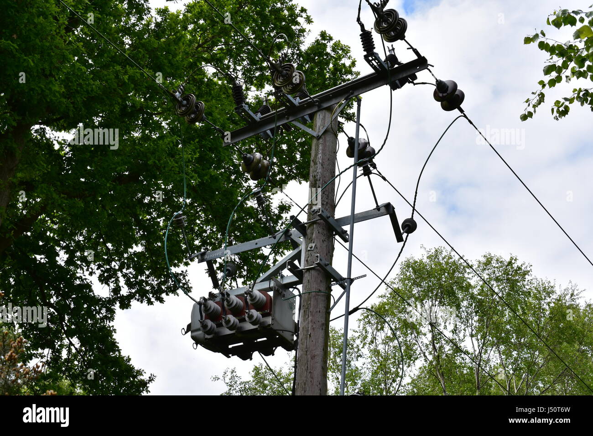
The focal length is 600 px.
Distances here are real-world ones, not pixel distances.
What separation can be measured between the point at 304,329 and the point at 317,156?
2274 mm

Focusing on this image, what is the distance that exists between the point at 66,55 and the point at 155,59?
3.08m

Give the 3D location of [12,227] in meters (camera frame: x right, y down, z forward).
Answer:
(-5.63, 0.19, 11.95)

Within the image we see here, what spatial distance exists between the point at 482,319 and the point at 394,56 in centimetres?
2379

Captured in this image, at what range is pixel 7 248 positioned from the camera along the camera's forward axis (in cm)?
1441

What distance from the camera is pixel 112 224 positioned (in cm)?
1432

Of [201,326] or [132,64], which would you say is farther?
[132,64]

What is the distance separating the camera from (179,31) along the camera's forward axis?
15938 millimetres

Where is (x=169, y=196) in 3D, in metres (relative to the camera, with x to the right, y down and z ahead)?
(-3.33, -0.55, 15.77)

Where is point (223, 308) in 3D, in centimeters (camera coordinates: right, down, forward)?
(-90, 113, 749)

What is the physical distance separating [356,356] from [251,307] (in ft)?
80.3

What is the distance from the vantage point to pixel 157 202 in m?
15.7

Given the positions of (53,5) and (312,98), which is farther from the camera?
(53,5)

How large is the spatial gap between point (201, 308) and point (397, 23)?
4223 millimetres

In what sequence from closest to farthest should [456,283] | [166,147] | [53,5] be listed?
1. [53,5]
2. [166,147]
3. [456,283]

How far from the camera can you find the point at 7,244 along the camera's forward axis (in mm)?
12531

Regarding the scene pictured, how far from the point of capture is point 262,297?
7277 mm

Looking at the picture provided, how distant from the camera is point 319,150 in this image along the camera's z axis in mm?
7664

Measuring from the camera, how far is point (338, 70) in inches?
733

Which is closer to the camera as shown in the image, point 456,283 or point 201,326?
point 201,326

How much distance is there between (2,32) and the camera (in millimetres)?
11312

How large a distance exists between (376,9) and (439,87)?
121 cm

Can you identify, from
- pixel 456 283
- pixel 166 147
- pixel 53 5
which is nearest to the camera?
pixel 53 5
